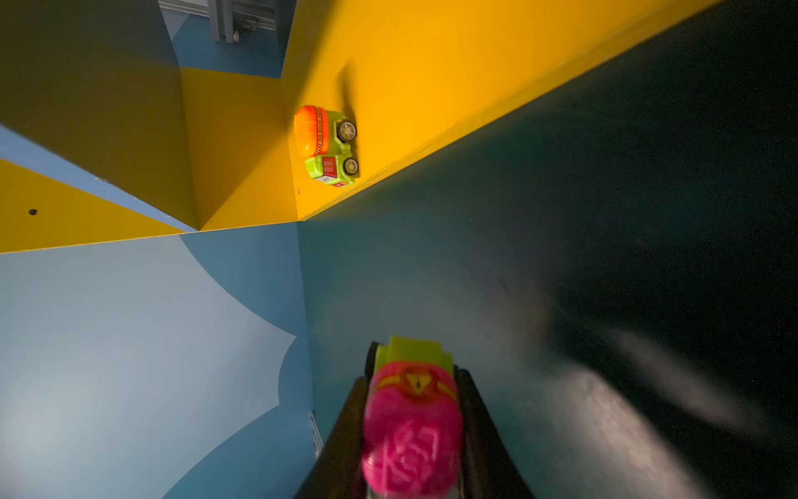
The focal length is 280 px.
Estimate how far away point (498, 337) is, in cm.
11.4
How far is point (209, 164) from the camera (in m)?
0.358
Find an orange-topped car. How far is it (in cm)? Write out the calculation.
Pixel: (325, 130)
Opposite edges: (297, 147), (349, 144)
Span in the image = √((349 - 297)² + (147 - 144)²) = 52 px
Actual span ≈ 3.4 cm
Distance = focal length · actual span / span in the image = 280 · 3.4 / 52 = 18.3 cm
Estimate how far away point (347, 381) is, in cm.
30.6
